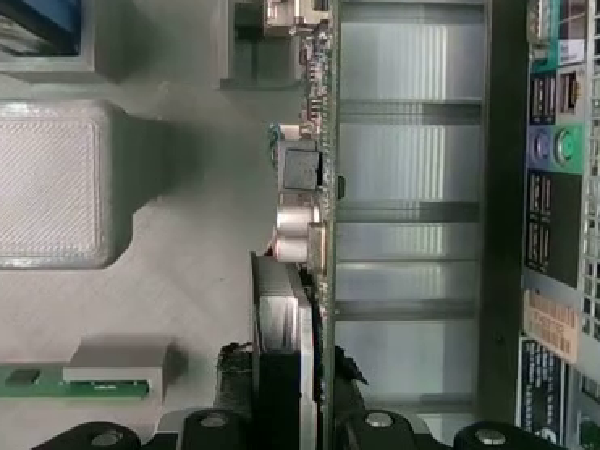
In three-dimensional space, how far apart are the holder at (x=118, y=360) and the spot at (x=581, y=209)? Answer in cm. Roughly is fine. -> 17 centimetres
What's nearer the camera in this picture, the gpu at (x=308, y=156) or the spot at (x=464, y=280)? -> The gpu at (x=308, y=156)
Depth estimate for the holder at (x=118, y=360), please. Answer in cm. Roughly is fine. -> 24 centimetres
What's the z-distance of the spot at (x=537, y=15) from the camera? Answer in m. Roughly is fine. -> 0.23 metres
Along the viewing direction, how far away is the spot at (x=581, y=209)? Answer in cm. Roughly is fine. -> 21 centimetres
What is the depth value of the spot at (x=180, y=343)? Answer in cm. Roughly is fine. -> 25 centimetres
